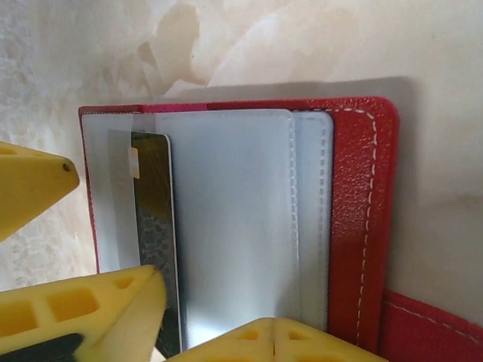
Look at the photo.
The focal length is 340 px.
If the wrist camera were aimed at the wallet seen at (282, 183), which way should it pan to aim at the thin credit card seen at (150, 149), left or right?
Left.
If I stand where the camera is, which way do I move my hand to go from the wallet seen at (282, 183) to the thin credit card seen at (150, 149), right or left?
Left.
